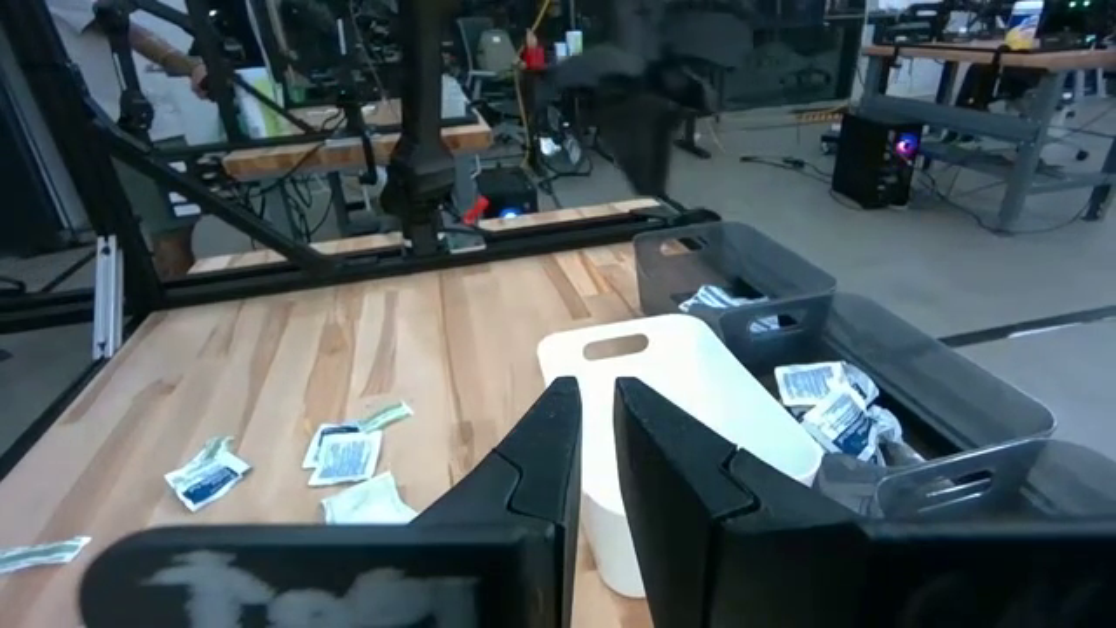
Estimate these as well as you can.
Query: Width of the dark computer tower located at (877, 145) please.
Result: 41 centimeters
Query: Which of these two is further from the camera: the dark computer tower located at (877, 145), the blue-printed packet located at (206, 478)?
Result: the dark computer tower
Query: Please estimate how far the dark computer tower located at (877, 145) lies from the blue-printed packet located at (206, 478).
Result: 336 centimeters
